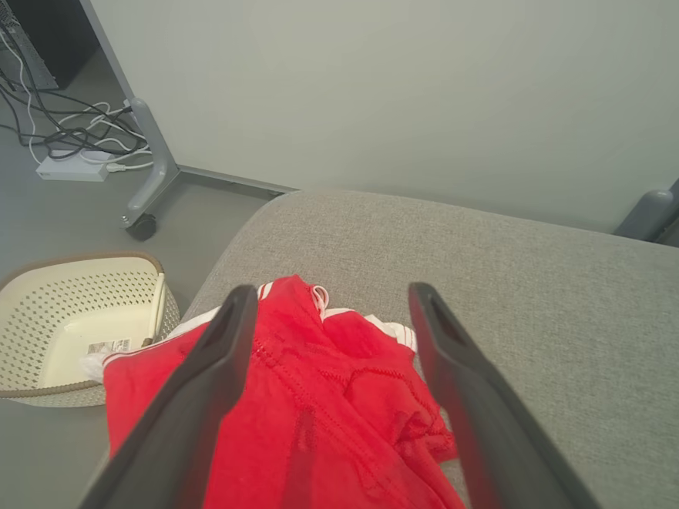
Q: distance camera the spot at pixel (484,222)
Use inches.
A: 15.1
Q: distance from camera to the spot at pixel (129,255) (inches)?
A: 25.7
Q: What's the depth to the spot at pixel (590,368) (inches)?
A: 10.5
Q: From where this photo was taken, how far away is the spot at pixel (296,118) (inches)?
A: 27.3
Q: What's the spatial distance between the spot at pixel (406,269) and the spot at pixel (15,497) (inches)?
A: 28.2
